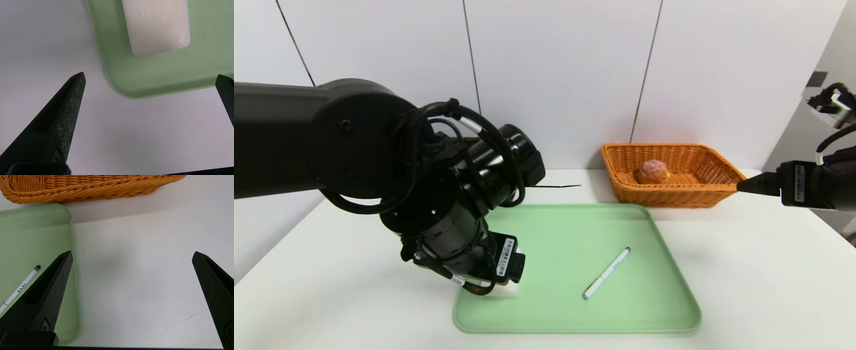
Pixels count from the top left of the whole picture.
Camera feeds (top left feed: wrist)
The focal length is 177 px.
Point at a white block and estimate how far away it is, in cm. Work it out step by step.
Pixel: (154, 18)
Opposite edges: (125, 21), (188, 15)
Apparent size = √((188 − 125)² + (21 − 15)²) = 63 px
True size ≈ 6.0 cm
Depth = focal length × true size ÷ apparent size = 177 × 6.0 ÷ 63 = 16.9 cm
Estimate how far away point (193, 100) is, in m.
0.22
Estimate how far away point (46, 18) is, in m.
0.20
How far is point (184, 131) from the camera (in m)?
0.24
